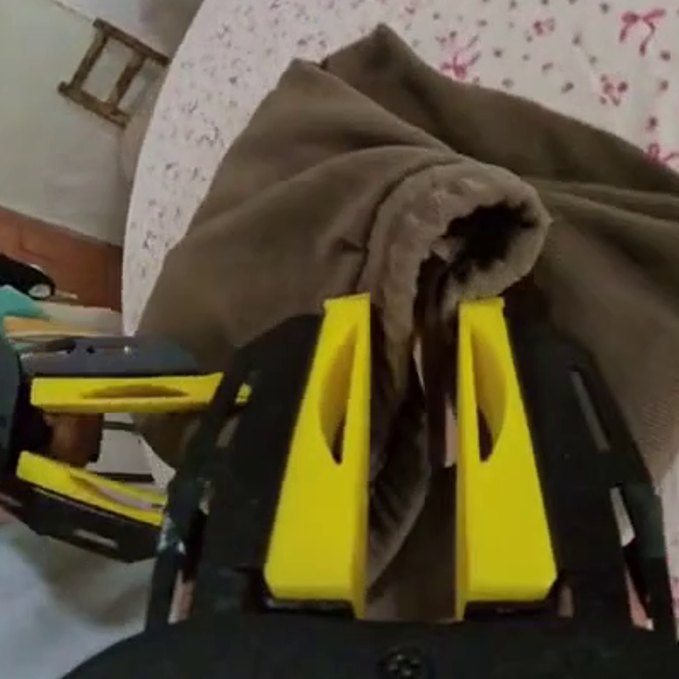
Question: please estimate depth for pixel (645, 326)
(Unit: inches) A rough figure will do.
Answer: Roughly 6 inches.

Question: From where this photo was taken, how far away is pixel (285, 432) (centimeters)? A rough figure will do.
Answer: The camera is 8 centimeters from pixel (285, 432).

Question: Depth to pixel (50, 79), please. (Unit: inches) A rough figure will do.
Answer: Close to 57 inches.

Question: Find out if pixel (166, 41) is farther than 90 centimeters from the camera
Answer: Yes

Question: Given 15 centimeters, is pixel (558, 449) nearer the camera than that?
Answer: Yes

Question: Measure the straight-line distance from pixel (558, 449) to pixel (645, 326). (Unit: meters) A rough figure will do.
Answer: Straight line: 0.10 meters.

